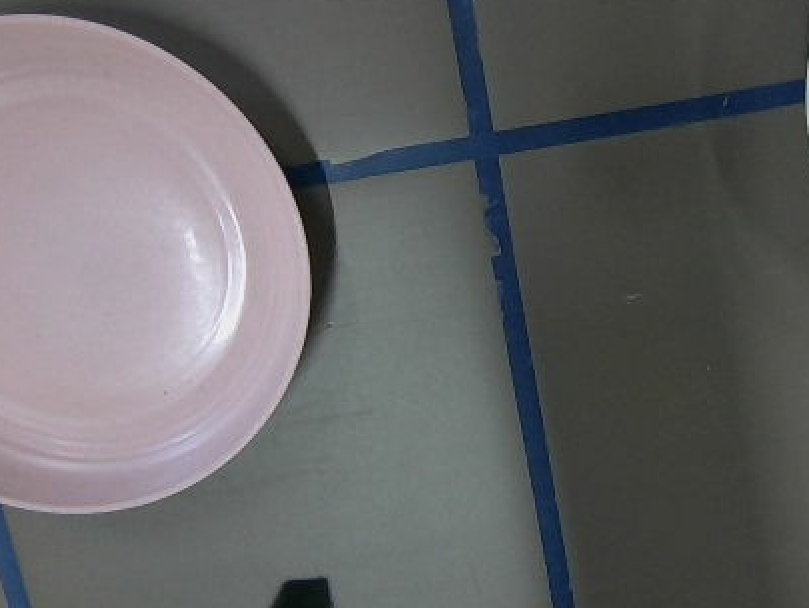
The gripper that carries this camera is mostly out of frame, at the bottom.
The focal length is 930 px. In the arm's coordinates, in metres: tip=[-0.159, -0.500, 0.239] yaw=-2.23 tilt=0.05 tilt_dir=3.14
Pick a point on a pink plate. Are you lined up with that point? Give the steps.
Pink plate: at (102, 267)
Where the gripper would land: (553, 311)
Gap right in the image: about -0.189 m
Gap up in the image: about 0.025 m
Image right, in the arm's axes = (cos(yaw), sin(yaw)) = (cos(-2.23), sin(-2.23)) = (-0.612, -0.790)
Image up, in the arm's axes = (-sin(yaw), cos(yaw)) = (0.790, -0.612)
Move = gap right * image right + gap up * image up = -0.189 * (-0.612, -0.790) + 0.025 * (0.790, -0.612) = (0.135, 0.134) m
Goal = tip + move = (-0.159, -0.500) + (0.135, 0.134) = (-0.024, -0.366) m
Length of the move = sqrt(0.135^2 + 0.134^2) = 0.190 m
Lined up (within 0.02 m)? 0.190 >= 0.02, so no
